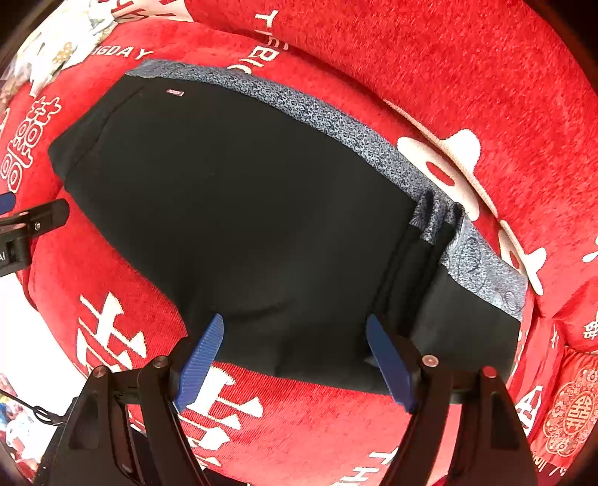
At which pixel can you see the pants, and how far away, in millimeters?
(242, 206), 151 millimeters

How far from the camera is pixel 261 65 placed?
19.5 cm

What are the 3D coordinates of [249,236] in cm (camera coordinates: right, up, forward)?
(-2.9, 1.1, 15.0)

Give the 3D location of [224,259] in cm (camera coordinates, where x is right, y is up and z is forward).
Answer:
(-4.5, -0.4, 14.6)

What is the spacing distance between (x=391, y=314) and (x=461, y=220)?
9.0 centimetres

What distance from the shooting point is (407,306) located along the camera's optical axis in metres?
0.151

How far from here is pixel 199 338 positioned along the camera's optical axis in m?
0.088

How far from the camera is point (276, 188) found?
0.506ft

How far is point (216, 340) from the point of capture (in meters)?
0.103

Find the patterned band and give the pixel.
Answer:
[336, 119]

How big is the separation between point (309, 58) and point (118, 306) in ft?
1.071

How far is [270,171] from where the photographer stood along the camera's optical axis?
0.154 m

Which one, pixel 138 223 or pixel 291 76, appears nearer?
pixel 138 223

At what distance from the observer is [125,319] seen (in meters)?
0.150

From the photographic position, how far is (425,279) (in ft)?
0.486

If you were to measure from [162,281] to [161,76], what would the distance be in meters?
0.204

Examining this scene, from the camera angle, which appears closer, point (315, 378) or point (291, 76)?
point (315, 378)

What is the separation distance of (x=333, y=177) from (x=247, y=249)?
0.081m
